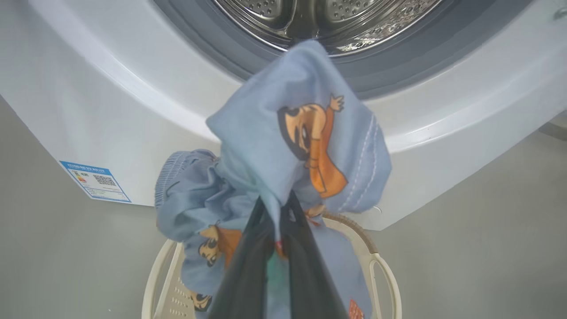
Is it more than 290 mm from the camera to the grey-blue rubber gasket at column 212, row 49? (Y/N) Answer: N
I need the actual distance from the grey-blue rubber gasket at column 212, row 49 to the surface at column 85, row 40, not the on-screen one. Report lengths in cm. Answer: 9.9 cm
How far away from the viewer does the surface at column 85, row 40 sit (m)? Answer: 0.164 m
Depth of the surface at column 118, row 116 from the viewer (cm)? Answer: 21.4 cm
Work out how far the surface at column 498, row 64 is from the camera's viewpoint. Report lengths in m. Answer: 0.188 m
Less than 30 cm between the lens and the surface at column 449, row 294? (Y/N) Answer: N
